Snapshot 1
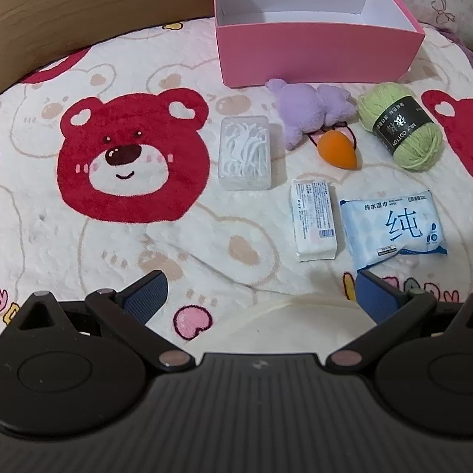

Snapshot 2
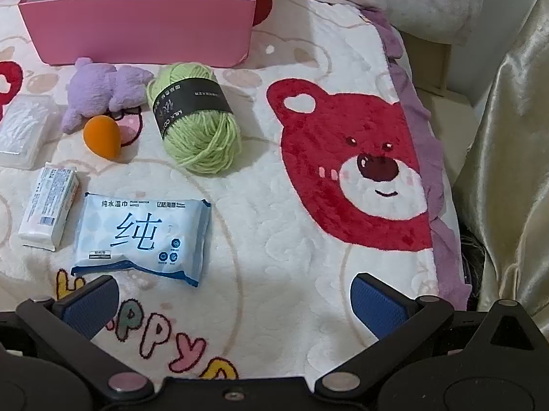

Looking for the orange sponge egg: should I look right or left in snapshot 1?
right

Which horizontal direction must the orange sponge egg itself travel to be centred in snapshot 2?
right

